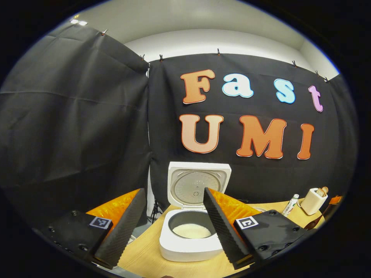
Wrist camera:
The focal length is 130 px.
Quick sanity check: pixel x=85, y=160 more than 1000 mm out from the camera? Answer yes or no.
no
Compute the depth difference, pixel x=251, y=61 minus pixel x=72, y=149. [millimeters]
~354 mm
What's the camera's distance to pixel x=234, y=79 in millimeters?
~801 mm
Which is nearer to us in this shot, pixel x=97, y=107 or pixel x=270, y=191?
pixel x=97, y=107
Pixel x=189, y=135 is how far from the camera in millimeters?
~937 mm
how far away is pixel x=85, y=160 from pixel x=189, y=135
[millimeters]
~725 mm
